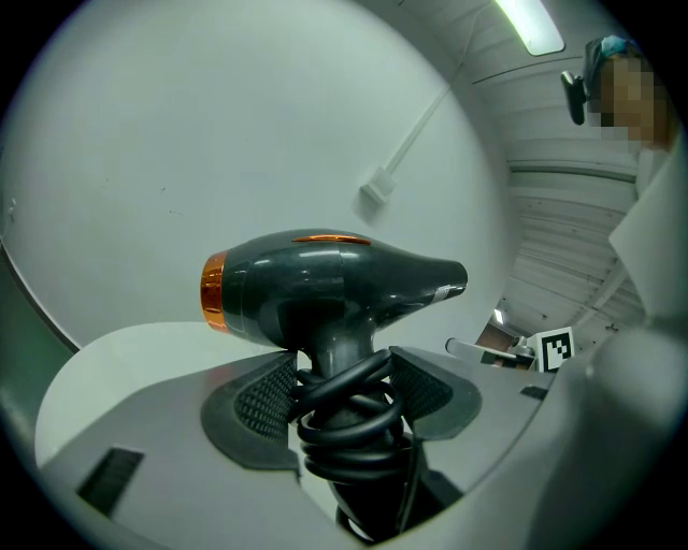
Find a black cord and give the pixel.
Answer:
[349, 433]

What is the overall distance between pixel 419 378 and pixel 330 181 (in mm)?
494

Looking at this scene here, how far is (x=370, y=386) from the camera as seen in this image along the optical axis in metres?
0.092

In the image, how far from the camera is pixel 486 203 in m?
0.803

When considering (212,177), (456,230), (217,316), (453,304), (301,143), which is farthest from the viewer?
(453,304)

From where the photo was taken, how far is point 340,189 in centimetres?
45.3

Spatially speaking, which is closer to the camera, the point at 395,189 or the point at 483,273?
the point at 395,189

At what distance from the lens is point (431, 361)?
8.1cm

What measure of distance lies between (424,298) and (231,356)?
42.1 centimetres

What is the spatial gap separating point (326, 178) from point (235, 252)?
1.372ft

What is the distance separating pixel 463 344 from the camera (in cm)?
19.9

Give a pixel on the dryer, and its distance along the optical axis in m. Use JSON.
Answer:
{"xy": [321, 285], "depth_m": 0.099}

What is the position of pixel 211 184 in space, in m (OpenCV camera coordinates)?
(-0.342, -0.230, 0.316)

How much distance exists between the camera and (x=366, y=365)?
0.293 feet

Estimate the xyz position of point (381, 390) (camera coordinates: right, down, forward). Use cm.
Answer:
(2.5, 7.8, 9.3)

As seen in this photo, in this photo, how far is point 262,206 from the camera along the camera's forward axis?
0.389 meters

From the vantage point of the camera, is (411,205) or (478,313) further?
(478,313)

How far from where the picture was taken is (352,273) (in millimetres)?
102

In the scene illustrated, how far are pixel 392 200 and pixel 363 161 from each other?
0.166m
